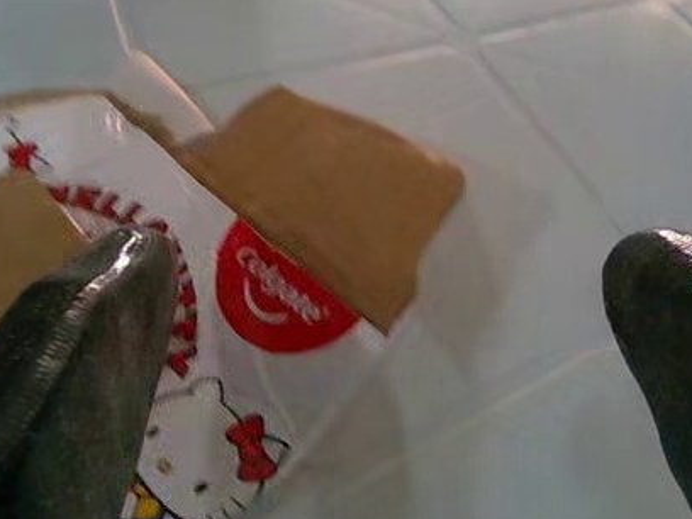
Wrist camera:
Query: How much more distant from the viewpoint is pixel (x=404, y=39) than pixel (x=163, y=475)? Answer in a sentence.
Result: From the camera, pixel (x=404, y=39) is more distant than pixel (x=163, y=475) by 0.111 m.
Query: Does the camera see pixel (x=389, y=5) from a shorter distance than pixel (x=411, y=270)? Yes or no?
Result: no
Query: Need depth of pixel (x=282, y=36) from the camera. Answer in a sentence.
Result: As far as I can tell, pixel (x=282, y=36) is 0.218 m from the camera.
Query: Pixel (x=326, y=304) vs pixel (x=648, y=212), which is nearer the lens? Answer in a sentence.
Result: In the comparison between pixel (x=326, y=304) and pixel (x=648, y=212), the closer to the camera is pixel (x=326, y=304).
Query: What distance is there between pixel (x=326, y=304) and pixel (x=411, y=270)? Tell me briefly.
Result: Straight-line distance, pixel (x=326, y=304) to pixel (x=411, y=270): 0.025 m.
